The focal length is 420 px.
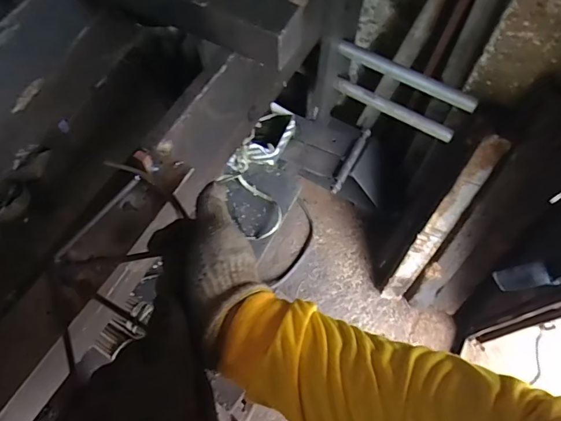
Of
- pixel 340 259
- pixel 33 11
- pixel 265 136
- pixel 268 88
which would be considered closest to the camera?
pixel 33 11

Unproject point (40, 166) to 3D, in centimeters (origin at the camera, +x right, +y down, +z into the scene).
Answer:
(-82.4, -15.2, 145.6)

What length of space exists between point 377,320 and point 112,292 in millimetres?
966

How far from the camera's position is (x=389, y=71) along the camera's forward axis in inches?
29.52

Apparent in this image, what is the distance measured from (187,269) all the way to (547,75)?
0.81 metres

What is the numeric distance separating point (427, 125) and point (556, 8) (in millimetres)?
270

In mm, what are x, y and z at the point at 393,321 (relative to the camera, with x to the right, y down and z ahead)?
(345, 339, 1292)

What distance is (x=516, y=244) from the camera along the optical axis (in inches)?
42.94

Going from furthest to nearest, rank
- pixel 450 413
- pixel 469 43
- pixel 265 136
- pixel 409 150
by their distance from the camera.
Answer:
1. pixel 409 150
2. pixel 265 136
3. pixel 469 43
4. pixel 450 413

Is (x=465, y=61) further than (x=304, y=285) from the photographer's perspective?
No

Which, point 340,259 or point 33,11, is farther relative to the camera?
point 340,259

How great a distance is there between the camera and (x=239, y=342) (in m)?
0.30

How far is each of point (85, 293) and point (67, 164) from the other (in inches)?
52.05

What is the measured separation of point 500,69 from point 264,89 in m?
0.53

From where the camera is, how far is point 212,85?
460 mm

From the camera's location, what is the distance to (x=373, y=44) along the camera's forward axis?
45.40 inches

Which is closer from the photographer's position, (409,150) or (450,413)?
(450,413)

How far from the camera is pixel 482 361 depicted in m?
1.26

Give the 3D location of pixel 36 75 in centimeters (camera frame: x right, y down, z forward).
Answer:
(-32.8, -18.1, 56.8)

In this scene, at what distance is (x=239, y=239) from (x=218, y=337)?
77mm

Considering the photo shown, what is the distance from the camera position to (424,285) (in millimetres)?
1225

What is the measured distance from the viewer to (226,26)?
0.44 m

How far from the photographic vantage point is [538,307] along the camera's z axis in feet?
2.85
